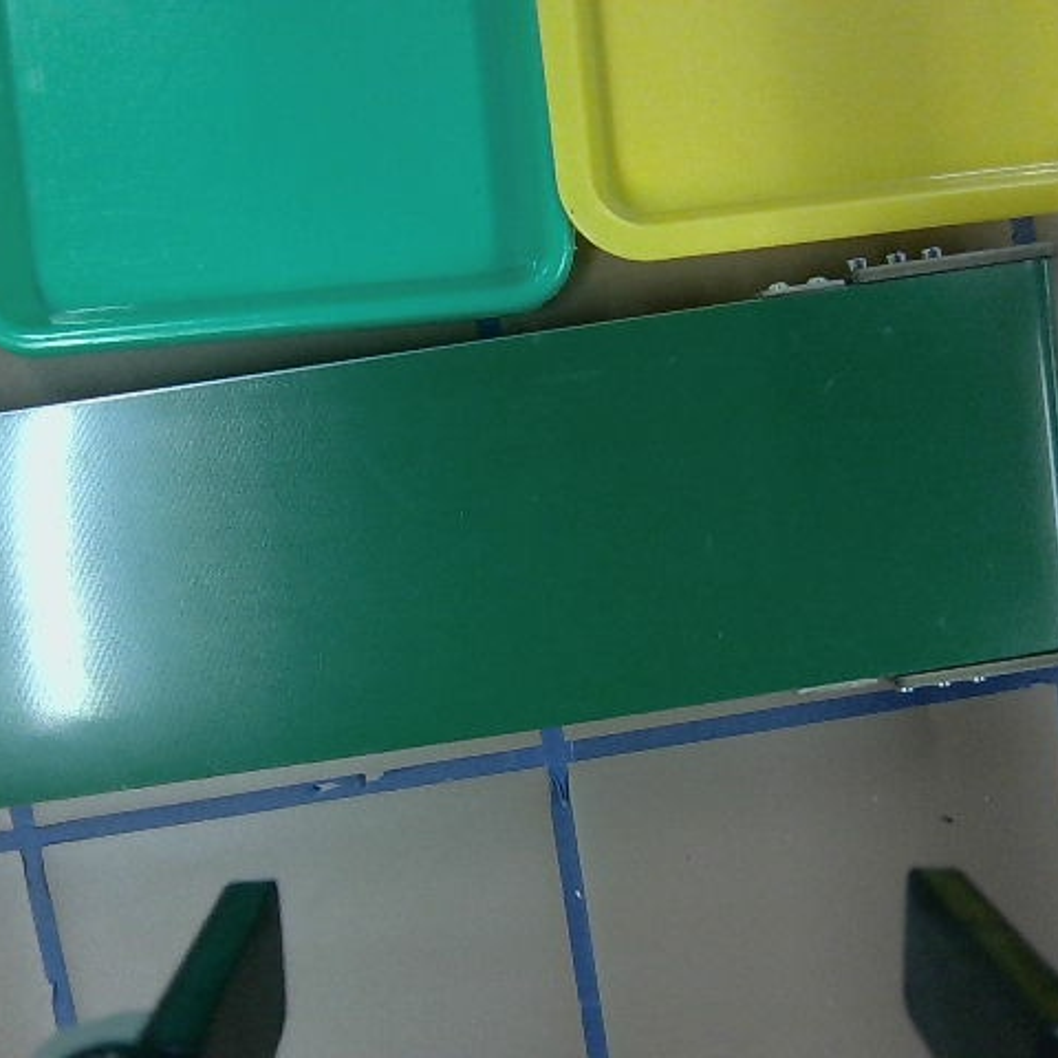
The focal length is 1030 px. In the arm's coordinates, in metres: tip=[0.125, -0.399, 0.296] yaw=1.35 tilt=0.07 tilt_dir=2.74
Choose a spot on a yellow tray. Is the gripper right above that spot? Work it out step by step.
Yellow tray: pixel (715, 122)
Spot straight below the gripper: (537, 652)
Error right in the image: about 0.081 m
Error up in the image: about 0.219 m
Image right, in the arm's axes = (cos(yaw), sin(yaw)) = (cos(1.35), sin(1.35)) = (0.219, 0.976)
Image up, in the arm's axes = (-sin(yaw), cos(yaw)) = (-0.976, 0.219)
Move = error right * image right + error up * image up = 0.081 * (0.219, 0.976) + 0.219 * (-0.976, 0.219) = (-0.196, 0.127) m
Goal = tip + move = (0.125, -0.399) + (-0.196, 0.127) = (-0.071, -0.272) m
Length of the move = sqrt((-0.196)^2 + 0.127^2) = 0.234 m
Lined up (within 0.02 m)? 0.234 >= 0.02, so no
